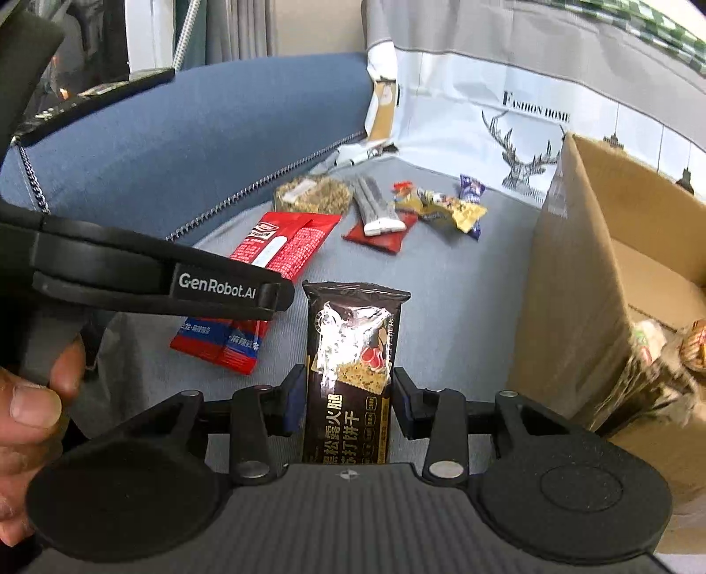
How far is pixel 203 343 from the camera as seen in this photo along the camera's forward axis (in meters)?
0.169

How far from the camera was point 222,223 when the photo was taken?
0.311 meters

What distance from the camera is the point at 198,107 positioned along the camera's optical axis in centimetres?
23.7

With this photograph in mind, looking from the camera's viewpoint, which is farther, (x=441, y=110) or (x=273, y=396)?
(x=441, y=110)

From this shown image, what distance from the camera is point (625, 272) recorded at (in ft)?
0.858

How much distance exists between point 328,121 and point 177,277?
40.2cm

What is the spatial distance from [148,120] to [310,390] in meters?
0.243

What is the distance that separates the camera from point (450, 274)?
11.44 inches

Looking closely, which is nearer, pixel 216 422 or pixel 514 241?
pixel 216 422

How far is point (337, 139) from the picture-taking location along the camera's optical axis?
1.470 feet

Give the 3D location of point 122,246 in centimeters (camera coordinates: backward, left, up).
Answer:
(-6.8, 5.7, 1.3)

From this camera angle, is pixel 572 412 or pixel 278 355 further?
pixel 278 355

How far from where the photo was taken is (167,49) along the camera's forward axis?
64.4 centimetres

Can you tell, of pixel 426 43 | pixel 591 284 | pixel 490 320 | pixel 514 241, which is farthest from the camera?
pixel 426 43

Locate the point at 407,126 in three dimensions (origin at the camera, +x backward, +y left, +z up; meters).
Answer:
(-0.551, -0.108, 0.317)

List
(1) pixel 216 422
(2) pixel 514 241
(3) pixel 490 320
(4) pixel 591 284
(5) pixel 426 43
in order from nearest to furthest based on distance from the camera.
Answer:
(1) pixel 216 422 → (4) pixel 591 284 → (3) pixel 490 320 → (2) pixel 514 241 → (5) pixel 426 43

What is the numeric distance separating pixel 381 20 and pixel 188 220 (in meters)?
0.504

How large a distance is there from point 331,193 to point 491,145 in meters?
0.341

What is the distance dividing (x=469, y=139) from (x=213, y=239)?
454 mm

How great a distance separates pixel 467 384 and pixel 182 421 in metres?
0.187

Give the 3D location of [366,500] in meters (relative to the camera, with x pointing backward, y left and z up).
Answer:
(-0.051, -0.003, -0.036)

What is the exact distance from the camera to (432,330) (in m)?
0.243

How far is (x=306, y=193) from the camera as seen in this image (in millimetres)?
335
